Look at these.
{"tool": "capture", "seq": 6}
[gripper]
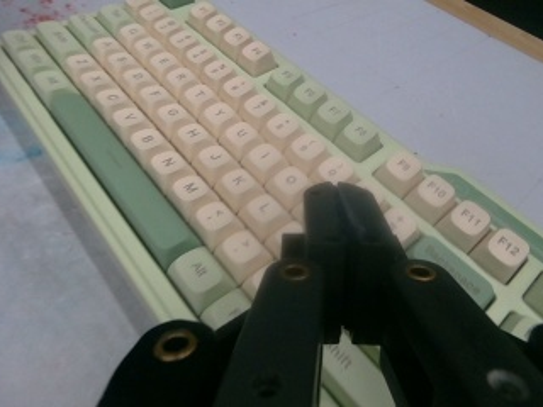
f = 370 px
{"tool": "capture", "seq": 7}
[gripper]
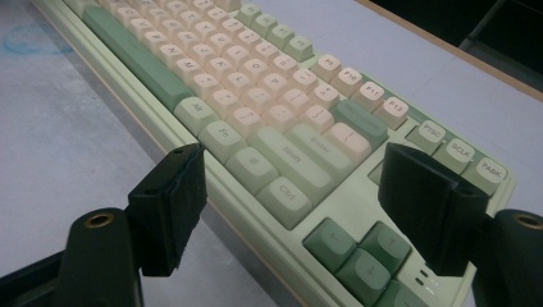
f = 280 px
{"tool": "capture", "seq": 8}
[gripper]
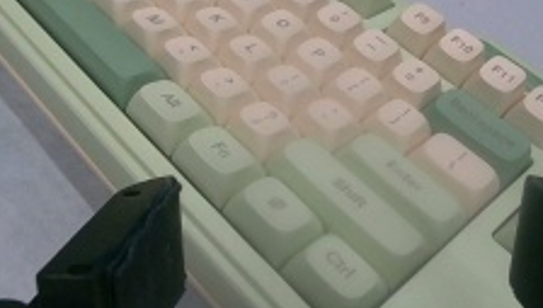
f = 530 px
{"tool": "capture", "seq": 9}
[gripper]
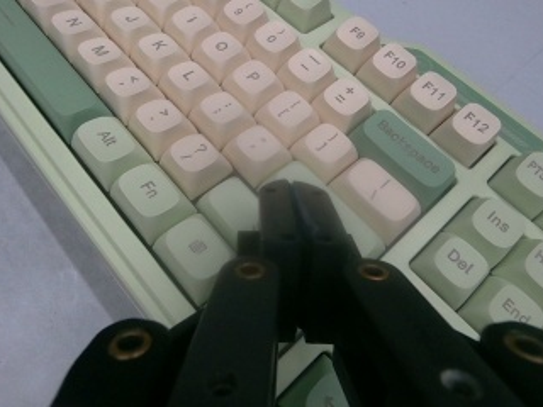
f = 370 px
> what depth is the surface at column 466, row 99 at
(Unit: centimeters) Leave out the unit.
14.7
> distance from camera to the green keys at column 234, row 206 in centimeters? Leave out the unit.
11.0
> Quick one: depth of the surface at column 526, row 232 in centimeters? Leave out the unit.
12.2
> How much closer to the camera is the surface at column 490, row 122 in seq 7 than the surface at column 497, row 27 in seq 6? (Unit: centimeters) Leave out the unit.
11.7
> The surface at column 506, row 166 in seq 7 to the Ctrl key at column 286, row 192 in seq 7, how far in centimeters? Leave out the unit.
14.9
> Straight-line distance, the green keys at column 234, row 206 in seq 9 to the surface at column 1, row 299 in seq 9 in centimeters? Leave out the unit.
8.0
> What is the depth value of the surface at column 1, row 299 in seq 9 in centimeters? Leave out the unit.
11.3
